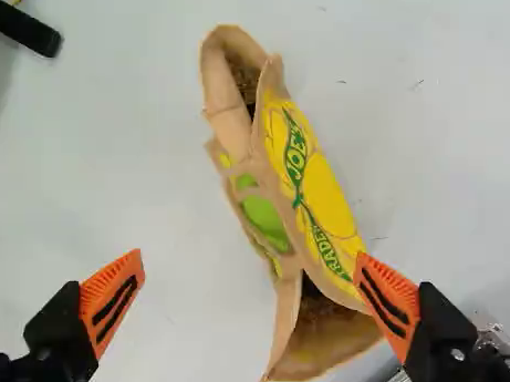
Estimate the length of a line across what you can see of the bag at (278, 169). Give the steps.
Actual span ≈ 42.5 cm
Opposite edges: (247, 35), (325, 370)
Span in the image = sqrt((325 - 247)^2 + (370 - 35)^2) = 344 px
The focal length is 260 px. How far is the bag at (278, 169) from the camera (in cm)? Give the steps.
Distance = focal length * actual span / span in the image = 260 * 42.5 / 344 = 32.1 cm
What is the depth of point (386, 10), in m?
0.544
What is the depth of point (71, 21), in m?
0.624
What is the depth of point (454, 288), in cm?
60.9
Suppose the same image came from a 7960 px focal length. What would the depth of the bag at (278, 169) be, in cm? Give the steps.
Distance = focal length * actual span / span in the image = 7960 * 42.5 / 344 = 983.4 cm
